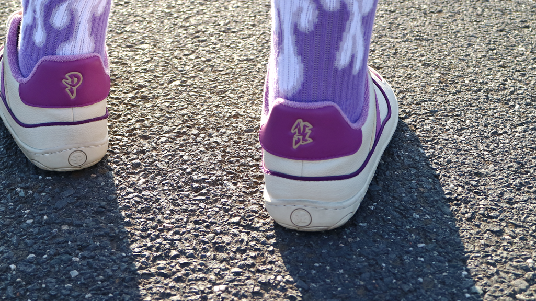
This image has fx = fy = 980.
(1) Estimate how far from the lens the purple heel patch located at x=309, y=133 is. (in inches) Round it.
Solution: 26 inches
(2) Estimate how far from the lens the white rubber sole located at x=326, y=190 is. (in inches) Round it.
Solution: 26 inches
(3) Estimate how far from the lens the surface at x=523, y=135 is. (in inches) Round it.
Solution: 31 inches
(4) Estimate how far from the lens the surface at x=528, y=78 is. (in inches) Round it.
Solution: 34 inches
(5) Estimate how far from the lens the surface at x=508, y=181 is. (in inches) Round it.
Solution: 29 inches
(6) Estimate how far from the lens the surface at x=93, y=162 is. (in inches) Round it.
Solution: 29 inches
